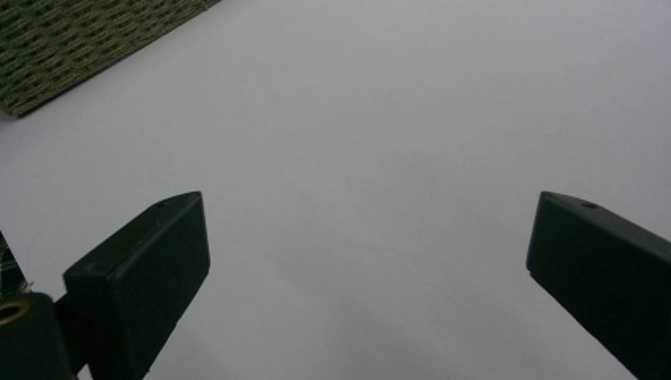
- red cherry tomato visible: No
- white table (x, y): [396, 119]
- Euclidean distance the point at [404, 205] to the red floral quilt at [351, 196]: Not in this picture
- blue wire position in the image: Not in view
